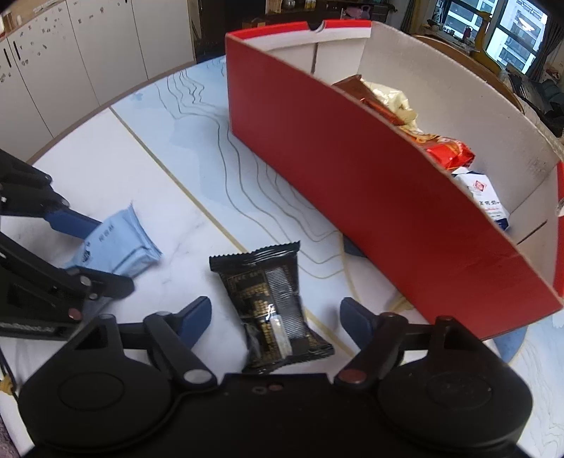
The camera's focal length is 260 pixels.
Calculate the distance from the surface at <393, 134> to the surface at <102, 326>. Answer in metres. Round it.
0.14
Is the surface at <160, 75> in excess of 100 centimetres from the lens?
Yes.
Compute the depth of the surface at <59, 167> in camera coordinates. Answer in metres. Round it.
0.22
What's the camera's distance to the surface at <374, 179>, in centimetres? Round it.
13
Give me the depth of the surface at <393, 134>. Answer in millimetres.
102
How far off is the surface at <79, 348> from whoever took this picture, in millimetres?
61
